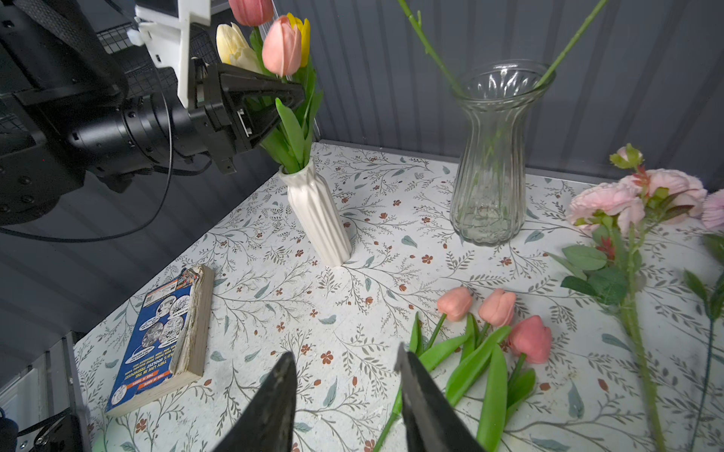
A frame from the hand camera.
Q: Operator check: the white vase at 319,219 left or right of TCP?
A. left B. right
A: A
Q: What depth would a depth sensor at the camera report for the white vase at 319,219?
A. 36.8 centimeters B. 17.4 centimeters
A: A
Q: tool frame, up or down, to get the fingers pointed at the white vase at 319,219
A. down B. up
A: A
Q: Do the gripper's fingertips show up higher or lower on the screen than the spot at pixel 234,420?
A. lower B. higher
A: B
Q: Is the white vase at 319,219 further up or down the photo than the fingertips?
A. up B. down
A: A
